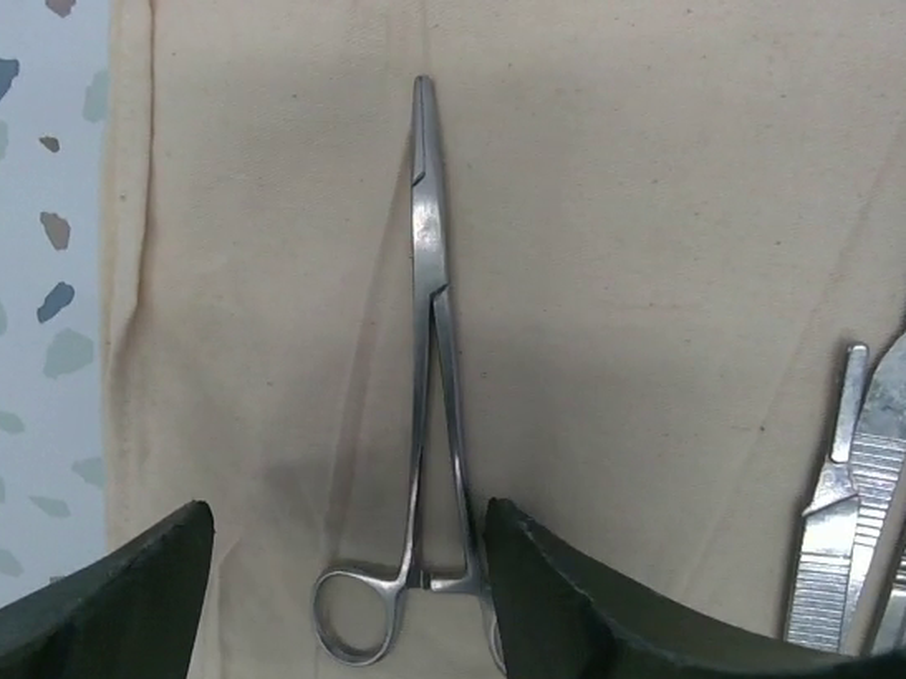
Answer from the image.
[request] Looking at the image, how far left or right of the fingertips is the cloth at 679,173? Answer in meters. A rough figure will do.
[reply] right by 0.06
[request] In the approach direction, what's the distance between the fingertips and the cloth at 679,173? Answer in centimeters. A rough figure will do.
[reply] 3
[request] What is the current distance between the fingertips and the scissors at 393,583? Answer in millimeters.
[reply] 27
